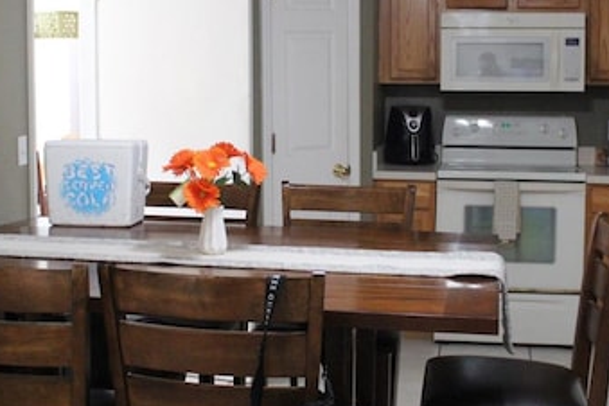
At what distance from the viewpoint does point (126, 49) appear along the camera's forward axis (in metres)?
4.48

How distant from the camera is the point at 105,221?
10.4ft

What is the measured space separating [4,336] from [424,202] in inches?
125

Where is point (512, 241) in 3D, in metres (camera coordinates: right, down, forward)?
(1.03, 0.19, 4.88)

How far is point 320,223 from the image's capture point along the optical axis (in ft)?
11.1

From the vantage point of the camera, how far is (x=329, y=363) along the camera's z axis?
95.8 inches

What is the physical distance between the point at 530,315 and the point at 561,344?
0.21 meters

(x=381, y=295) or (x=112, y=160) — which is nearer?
(x=381, y=295)

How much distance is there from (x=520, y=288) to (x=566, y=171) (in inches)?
24.8

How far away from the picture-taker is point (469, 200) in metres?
4.92

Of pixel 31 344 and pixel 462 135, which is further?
pixel 462 135

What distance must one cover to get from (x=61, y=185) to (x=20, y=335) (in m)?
1.14

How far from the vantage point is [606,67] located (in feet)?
16.6

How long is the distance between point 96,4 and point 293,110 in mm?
1063

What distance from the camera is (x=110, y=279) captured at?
2.05m

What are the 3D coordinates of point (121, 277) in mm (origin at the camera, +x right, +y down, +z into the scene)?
(-382, 155, 2044)

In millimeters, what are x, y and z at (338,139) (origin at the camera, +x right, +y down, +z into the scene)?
(172, -322, 4922)

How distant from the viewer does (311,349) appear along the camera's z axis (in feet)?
6.55

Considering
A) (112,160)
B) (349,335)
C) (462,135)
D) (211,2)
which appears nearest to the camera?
(349,335)

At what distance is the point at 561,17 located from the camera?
4989 millimetres

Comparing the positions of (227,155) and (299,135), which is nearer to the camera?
(227,155)

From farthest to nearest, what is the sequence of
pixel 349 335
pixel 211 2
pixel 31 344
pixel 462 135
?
pixel 462 135
pixel 211 2
pixel 349 335
pixel 31 344

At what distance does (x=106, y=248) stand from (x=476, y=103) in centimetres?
325
